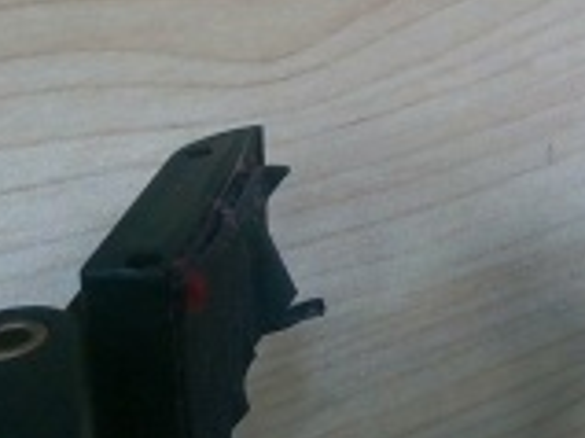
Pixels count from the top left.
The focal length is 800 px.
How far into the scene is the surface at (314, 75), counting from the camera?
around 137 millimeters
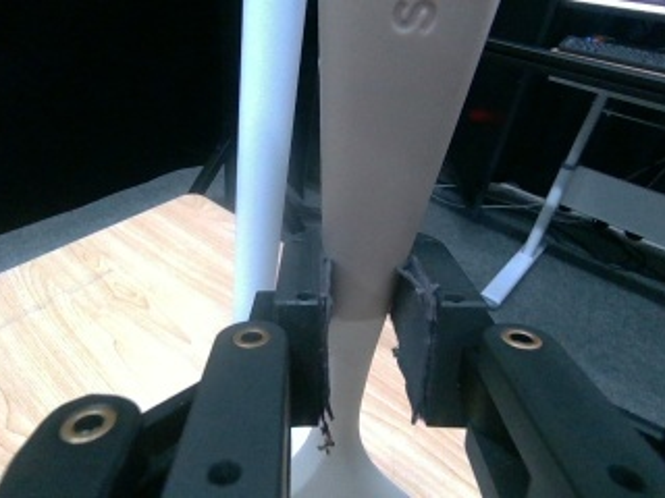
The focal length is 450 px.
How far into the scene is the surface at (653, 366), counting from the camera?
around 1351 millimeters
